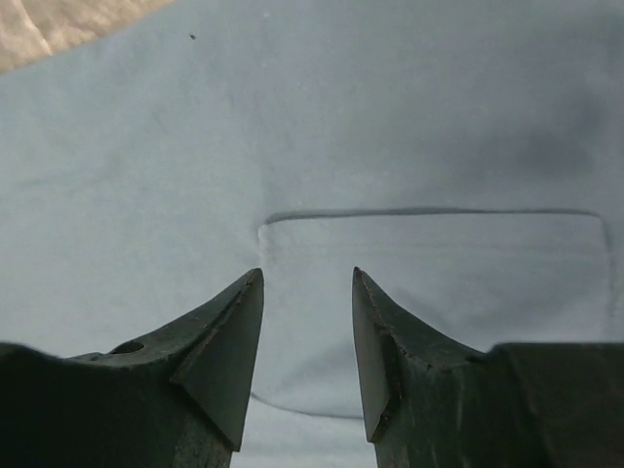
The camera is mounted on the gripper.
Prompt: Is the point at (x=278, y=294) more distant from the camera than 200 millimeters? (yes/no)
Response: yes

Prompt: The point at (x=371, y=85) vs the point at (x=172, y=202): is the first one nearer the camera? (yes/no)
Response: yes

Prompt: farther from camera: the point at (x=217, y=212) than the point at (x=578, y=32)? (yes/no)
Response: yes

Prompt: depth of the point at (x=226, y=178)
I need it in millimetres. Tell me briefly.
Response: Approximately 237 millimeters.

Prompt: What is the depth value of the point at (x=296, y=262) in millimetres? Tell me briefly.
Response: It's 245 millimeters away.

